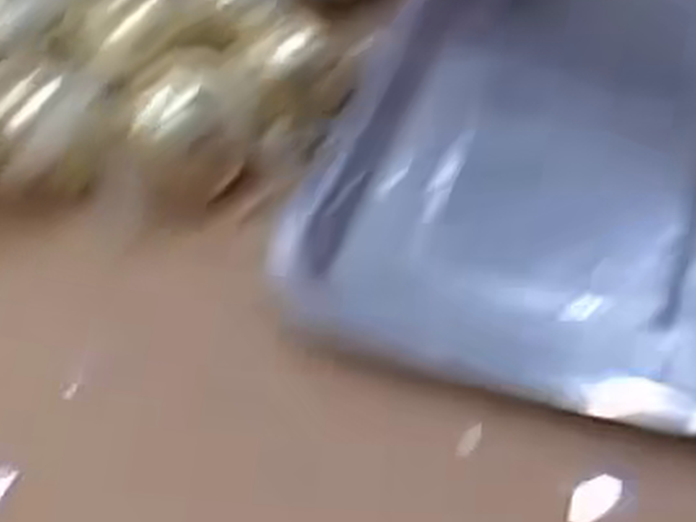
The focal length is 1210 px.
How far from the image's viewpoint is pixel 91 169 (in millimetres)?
519

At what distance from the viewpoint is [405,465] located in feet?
1.642

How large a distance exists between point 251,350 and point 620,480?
0.532ft

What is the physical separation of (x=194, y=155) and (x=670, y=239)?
20.5 cm

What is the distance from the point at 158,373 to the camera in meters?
0.488

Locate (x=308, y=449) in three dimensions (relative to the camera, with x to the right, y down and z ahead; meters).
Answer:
(-0.016, 0.077, 0.496)

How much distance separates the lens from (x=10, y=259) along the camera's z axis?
0.507m

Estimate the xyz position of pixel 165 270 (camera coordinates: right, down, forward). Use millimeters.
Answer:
(-77, 4, 511)

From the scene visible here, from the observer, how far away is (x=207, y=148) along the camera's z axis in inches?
20.38

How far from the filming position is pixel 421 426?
49.6 centimetres

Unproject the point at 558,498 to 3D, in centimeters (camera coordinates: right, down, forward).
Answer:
(8.8, 9.9, 50.4)

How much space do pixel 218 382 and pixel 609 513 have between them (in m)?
0.171

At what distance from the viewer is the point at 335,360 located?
488 millimetres

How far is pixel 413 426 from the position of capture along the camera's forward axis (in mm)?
496

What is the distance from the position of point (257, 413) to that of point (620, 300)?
0.502ft

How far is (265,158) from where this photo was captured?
53.1 cm

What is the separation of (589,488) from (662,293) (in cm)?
8.7

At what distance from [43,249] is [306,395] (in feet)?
0.418
